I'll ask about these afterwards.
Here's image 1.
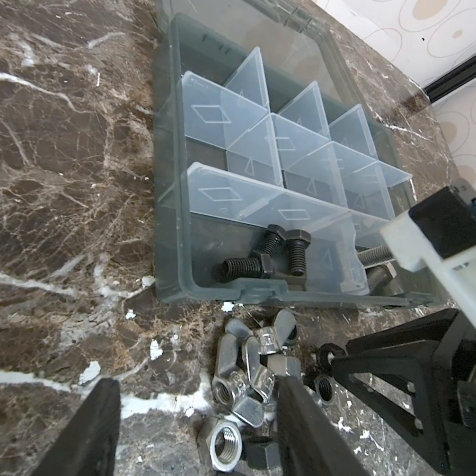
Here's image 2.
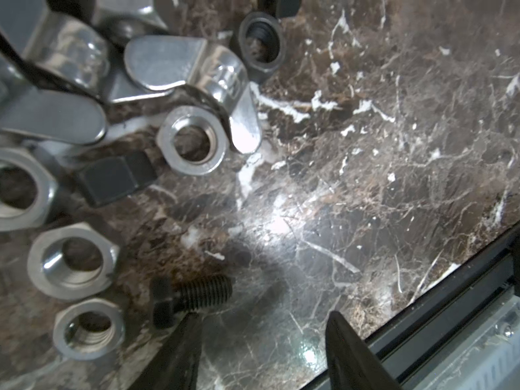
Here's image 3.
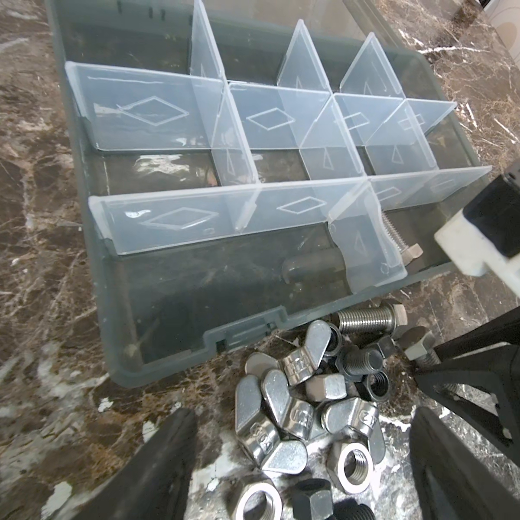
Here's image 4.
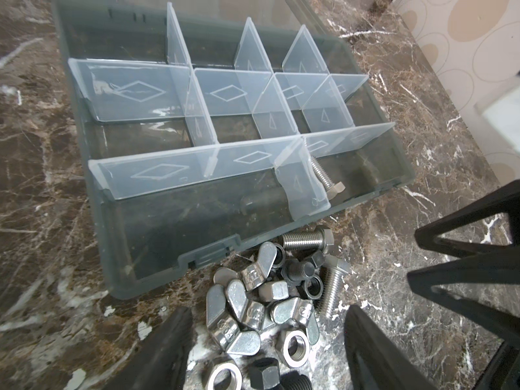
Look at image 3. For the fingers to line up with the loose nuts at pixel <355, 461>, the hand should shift three centimetres to the right.
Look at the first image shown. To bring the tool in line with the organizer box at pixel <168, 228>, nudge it left.
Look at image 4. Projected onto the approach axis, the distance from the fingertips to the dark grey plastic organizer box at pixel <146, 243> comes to seven centimetres.
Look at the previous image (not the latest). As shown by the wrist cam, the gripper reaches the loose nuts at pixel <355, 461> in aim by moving down.
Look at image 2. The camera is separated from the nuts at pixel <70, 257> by eight centimetres.
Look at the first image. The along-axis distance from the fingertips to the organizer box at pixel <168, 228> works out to eleven centimetres.
